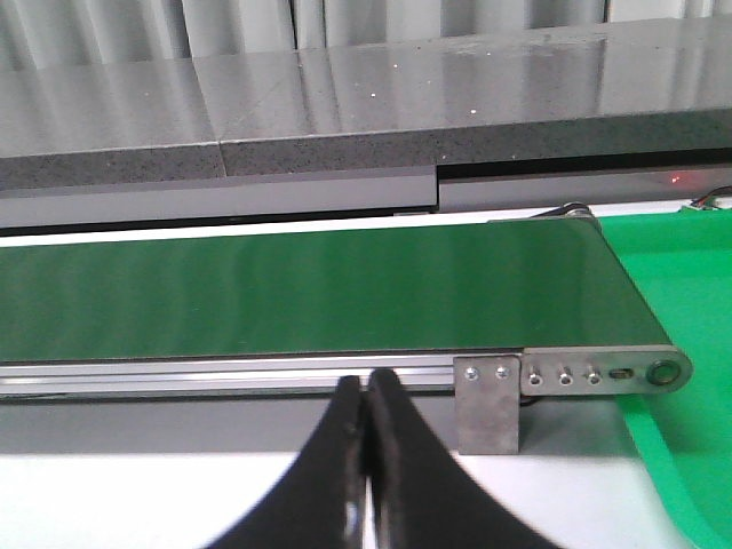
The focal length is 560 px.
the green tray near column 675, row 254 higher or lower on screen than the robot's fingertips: higher
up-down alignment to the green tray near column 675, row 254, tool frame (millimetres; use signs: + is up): -87
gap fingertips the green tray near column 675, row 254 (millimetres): 433
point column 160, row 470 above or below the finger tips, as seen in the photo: below
